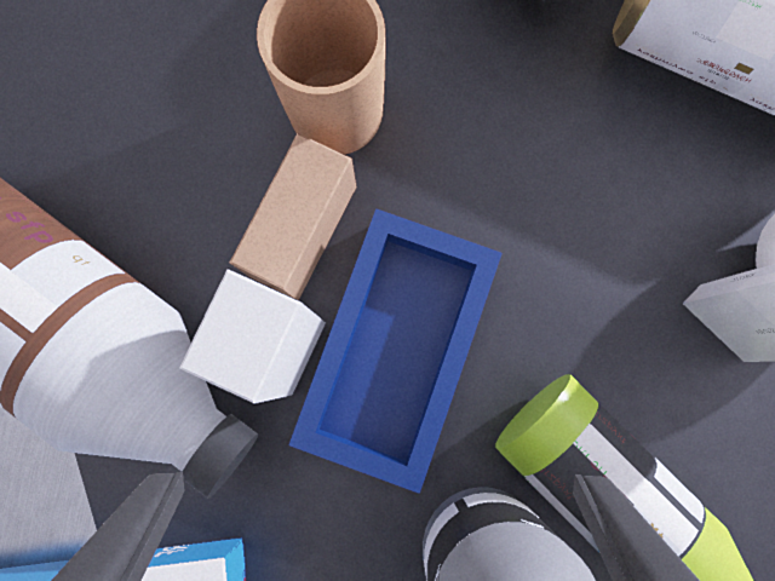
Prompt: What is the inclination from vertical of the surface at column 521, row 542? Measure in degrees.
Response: 29

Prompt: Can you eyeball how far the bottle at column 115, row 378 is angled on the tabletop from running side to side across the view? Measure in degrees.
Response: 36

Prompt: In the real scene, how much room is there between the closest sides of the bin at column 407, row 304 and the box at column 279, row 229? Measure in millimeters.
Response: 16

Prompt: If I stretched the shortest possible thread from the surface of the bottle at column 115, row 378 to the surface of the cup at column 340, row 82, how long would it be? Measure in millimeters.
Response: 91

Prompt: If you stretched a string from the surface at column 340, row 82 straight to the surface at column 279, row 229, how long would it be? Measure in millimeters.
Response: 90

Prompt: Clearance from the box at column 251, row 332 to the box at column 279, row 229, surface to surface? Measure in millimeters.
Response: 4

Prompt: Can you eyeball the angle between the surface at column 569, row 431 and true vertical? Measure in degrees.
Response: 84

